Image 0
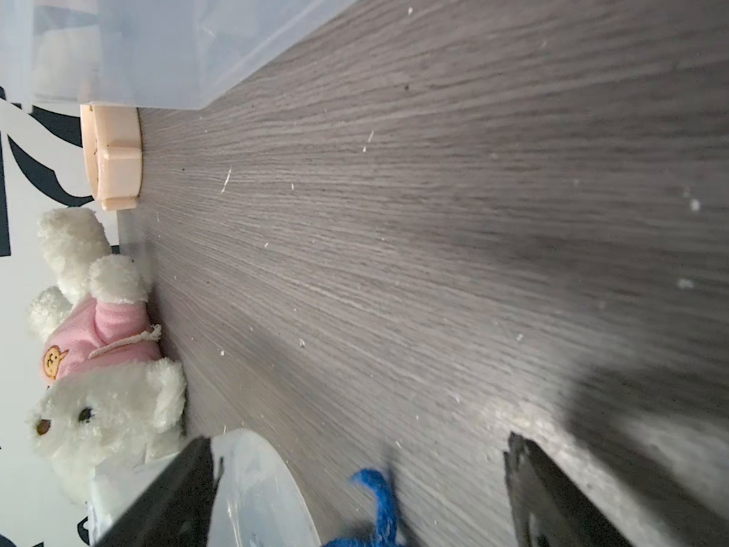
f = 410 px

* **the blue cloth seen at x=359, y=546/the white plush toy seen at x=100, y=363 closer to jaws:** the blue cloth
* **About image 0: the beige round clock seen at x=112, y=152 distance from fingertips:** 435 mm
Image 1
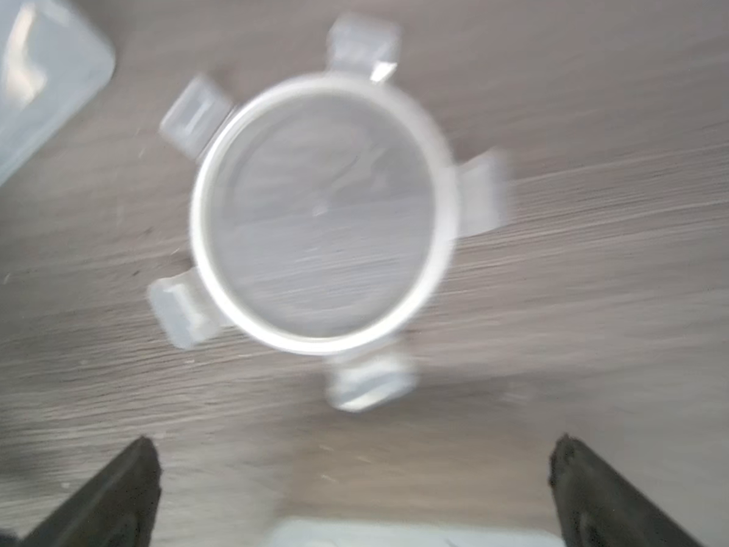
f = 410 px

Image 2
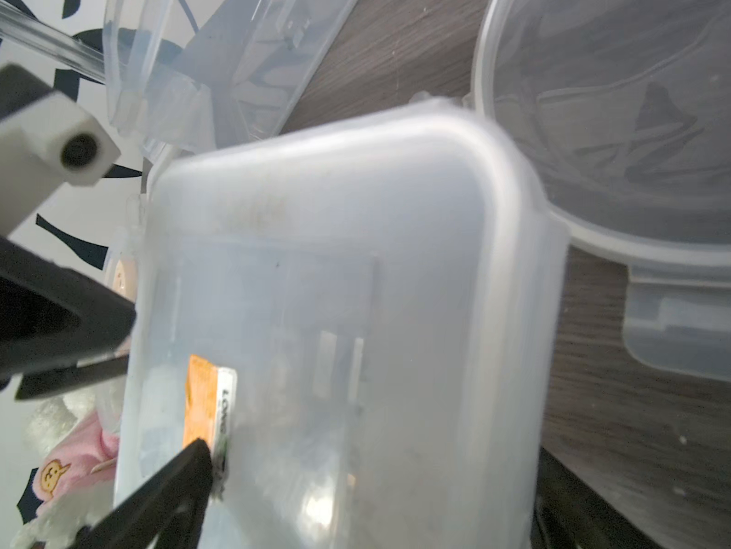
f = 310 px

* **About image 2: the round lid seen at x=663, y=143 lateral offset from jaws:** right by 91 mm
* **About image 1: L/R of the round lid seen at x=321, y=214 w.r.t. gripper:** left
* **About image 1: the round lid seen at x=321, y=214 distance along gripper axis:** 155 mm
